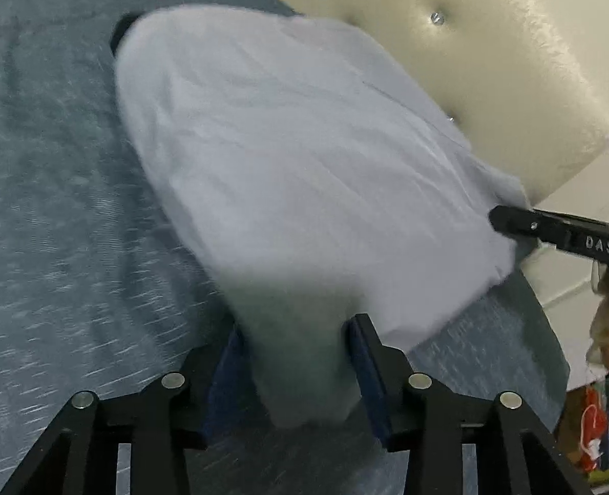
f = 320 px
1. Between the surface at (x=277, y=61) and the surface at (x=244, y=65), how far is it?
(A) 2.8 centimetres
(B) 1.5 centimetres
A
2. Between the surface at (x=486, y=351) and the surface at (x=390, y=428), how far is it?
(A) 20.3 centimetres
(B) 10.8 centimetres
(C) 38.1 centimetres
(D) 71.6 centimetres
A
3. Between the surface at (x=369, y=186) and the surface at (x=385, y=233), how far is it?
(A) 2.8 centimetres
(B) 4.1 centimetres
A
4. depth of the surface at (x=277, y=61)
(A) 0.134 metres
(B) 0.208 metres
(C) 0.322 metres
B
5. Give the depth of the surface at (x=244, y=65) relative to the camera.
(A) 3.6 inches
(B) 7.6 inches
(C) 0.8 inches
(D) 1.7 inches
B
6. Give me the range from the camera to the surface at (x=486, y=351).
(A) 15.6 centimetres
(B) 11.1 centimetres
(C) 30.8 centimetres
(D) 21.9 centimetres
D
